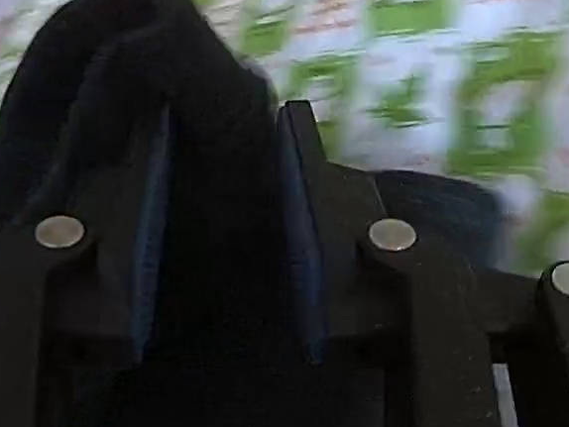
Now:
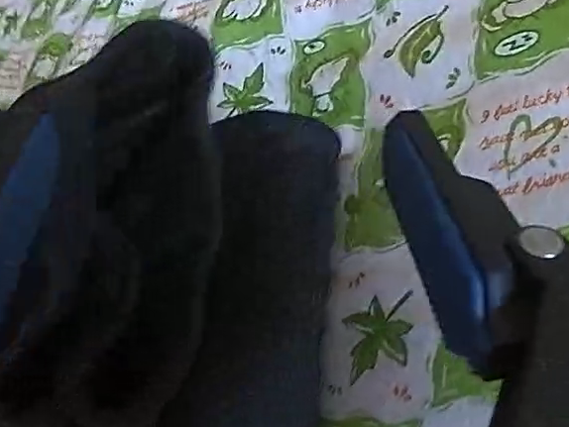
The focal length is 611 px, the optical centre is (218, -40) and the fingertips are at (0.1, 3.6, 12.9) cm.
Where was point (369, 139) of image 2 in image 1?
[545, 204]
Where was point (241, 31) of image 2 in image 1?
[404, 17]
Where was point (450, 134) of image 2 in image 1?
out of view
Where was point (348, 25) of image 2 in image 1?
[535, 32]
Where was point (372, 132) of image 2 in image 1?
[550, 195]
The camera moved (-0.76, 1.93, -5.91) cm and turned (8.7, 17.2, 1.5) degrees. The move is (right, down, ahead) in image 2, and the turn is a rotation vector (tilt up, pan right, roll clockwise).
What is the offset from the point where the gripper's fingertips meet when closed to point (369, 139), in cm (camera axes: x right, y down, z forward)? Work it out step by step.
In image 1: (545, 204)
Lens distortion: too large to triangulate
Depth by eye ≈ 18.9 cm
Right of the camera ≈ 4.9 cm
Down from the camera ≈ 5.9 cm
From the fingertips = (right, down, depth) - fingertips = (4.9, 5.9, 18.9) - (0.1, 3.6, 12.9) = (4.8, 2.3, 6.0) cm
Between the fingers? no
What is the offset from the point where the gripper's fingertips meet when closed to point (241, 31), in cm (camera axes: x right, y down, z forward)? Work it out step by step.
In image 1: (404, 17)
Lens distortion: small
With the camera's turn undone = (404, 17) rotated by (-8.7, -17.2, -1.5) degrees = (220, 106)
Disparity in y = 106 - 31 = 75 px
Pixels from centre = 106 - (-40) = 146 px
Depth = (focal length × move down - pixels from centre × move ahead) / disparity = (611 × 1.93 - 146 × (-5.91)) / 75 = (1179.23 - (-862.86)) / 75 = 2042.09 / 75 = 27.2 cm
Right of the camera = (x - centre x) × depth / focal length = (241 - 218) × 27.2 / 611 = 1.0 cm
Down from the camera = (y - centre y) × depth / focal length = (31 - (-40)) × 27.2 / 611 = 3.2 cm
From the fingertips = (right, down, depth) - fingertips = (1.0, 3.2, 27.2) - (0.1, 3.6, 12.9) = (0.9, -0.4, 14.3) cm
Between the fingers? no
